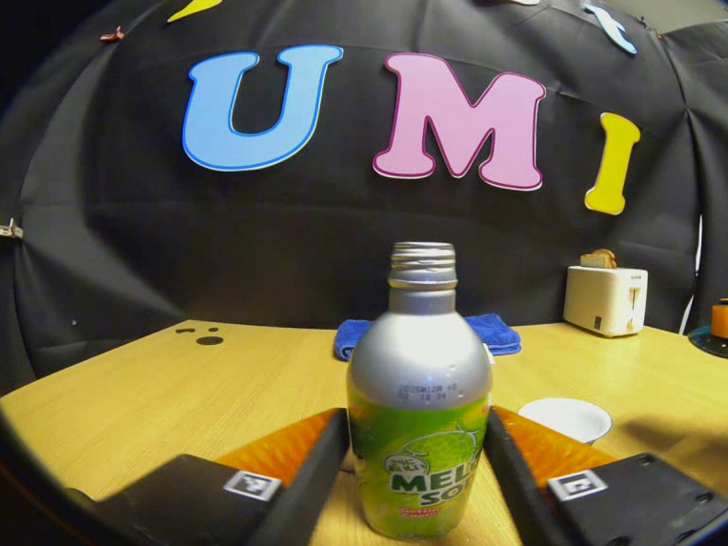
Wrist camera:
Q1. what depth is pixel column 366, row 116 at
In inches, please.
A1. around 19.8in

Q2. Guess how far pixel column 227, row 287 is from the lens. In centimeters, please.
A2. around 59.1cm

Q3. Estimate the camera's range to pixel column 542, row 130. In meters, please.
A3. around 0.502m

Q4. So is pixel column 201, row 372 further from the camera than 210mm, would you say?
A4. yep

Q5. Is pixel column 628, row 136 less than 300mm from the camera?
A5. nope

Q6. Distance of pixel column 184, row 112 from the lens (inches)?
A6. around 18.9in

